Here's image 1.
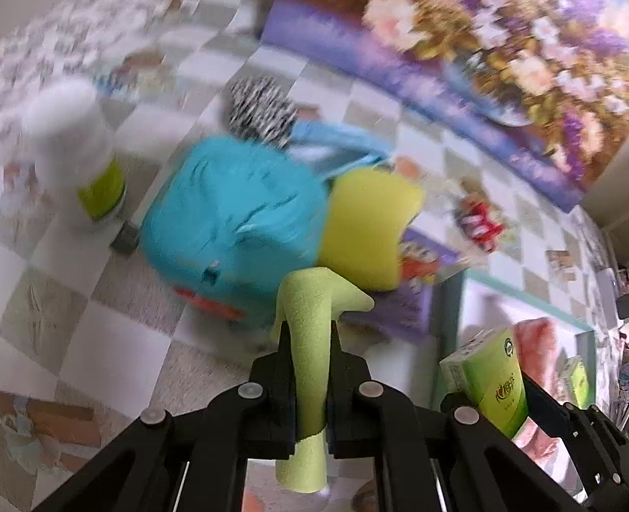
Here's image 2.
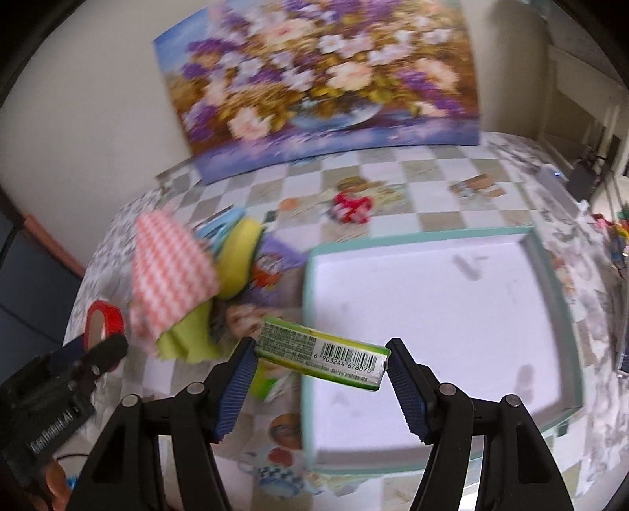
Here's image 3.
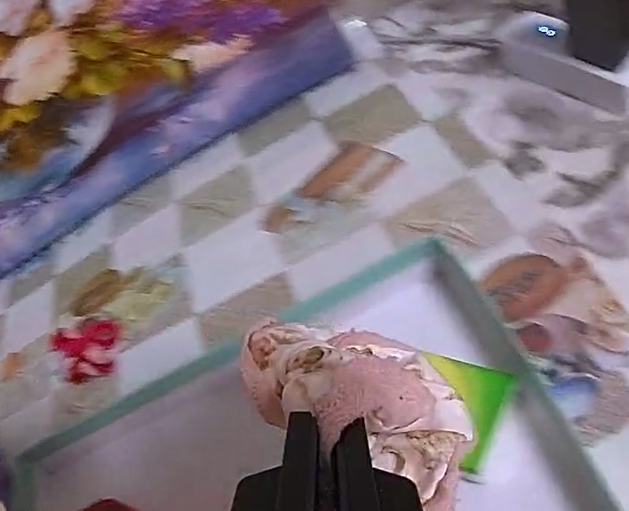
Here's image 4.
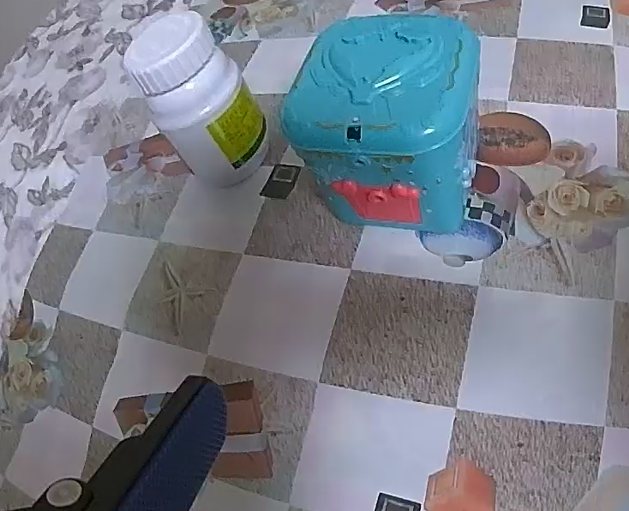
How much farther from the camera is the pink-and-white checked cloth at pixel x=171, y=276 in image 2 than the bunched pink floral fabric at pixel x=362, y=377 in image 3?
3.3 inches
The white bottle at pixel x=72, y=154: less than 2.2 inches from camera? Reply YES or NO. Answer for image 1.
NO
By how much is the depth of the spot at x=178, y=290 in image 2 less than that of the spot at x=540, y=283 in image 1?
4.3 inches
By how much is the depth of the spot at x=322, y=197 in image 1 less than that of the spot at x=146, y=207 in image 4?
7.5 inches
